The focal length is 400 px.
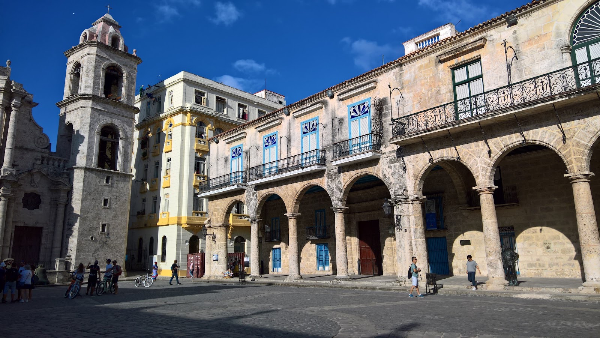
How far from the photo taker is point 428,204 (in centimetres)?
1984

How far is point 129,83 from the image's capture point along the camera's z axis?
106 ft

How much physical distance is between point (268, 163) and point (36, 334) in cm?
1554

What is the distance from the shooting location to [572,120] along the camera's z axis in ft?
40.8

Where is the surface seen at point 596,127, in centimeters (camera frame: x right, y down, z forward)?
(894, -125, 1200)

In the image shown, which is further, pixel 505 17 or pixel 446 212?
pixel 446 212

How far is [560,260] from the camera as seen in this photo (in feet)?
50.6

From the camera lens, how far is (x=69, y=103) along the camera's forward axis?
3047 centimetres

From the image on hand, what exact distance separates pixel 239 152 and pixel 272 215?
18.0 feet

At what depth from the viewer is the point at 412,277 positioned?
522 inches

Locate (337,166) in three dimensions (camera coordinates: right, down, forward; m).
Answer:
(1.81, -0.13, 19.30)

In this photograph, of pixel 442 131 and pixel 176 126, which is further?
pixel 176 126

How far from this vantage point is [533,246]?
16.3 meters

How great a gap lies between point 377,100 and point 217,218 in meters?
13.7

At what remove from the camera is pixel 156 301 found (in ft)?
44.4

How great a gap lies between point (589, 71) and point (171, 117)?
1167 inches

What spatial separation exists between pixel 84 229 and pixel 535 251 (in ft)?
89.8

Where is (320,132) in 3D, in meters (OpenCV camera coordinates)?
(1.04, -1.89, 20.67)

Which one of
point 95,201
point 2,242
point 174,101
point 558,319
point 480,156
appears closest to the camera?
point 558,319

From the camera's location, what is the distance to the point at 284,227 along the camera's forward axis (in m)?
27.7

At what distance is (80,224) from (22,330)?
2167 centimetres

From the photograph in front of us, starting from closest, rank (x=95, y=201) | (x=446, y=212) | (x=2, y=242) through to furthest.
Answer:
(x=446, y=212), (x=2, y=242), (x=95, y=201)

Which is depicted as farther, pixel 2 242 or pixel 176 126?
pixel 176 126
